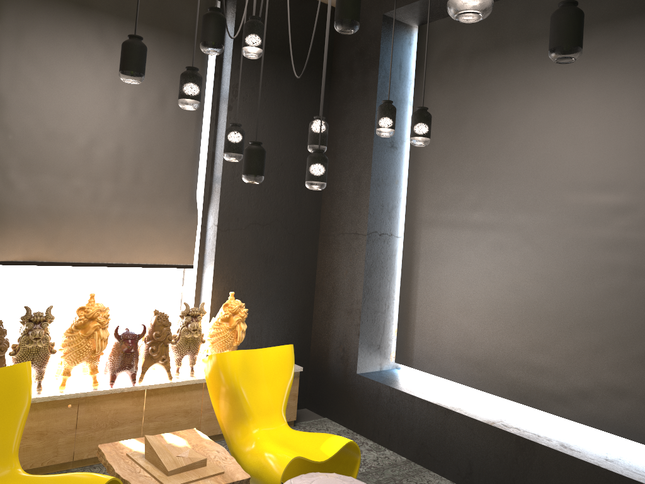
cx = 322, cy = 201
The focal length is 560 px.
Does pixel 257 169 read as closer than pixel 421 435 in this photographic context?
Yes

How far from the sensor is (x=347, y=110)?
528cm

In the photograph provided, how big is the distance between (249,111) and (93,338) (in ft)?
7.52

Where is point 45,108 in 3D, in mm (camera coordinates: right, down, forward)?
(-2058, -693, 4132)

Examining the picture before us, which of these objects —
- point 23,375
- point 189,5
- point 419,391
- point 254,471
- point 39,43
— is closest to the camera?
point 23,375

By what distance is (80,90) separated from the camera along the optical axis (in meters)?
4.29

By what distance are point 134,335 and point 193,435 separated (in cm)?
79

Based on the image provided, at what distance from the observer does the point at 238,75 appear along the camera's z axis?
4.88 meters

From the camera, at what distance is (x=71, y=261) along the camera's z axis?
4.26 m

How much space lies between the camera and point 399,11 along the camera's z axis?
493 centimetres

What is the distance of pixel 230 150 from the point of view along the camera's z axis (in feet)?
11.1

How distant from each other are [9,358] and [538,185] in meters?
4.21

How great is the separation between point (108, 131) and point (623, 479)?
4.18 metres

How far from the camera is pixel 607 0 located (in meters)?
3.84

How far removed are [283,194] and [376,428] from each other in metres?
2.18

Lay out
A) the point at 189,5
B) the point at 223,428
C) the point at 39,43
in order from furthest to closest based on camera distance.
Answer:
the point at 189,5 > the point at 39,43 > the point at 223,428

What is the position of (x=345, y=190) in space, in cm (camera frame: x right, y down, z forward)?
(21, -10, 520)

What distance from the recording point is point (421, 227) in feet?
16.4

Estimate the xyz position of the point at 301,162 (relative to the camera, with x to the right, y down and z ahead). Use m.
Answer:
(-0.20, -0.37, 5.31)

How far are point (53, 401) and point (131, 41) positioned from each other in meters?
2.41

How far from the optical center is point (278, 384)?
3.85 meters

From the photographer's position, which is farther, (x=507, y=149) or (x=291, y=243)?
(x=291, y=243)
